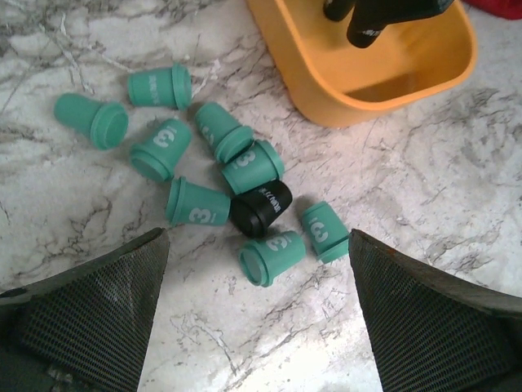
Prompt: How much is the width of the black coffee capsule at (254, 208)?
Response: The black coffee capsule at (254, 208) measures 3.0 centimeters across.

Prompt: Determine the length of the black coffee capsule at (254, 208).
Response: The span of the black coffee capsule at (254, 208) along its longest direction is 4.8 centimeters.

Prompt: How far is it from the shallow orange plastic basket at (354, 82) over to the black coffee capsule at (254, 208)?
Response: The distance separating the shallow orange plastic basket at (354, 82) and the black coffee capsule at (254, 208) is roughly 17.2 centimeters.

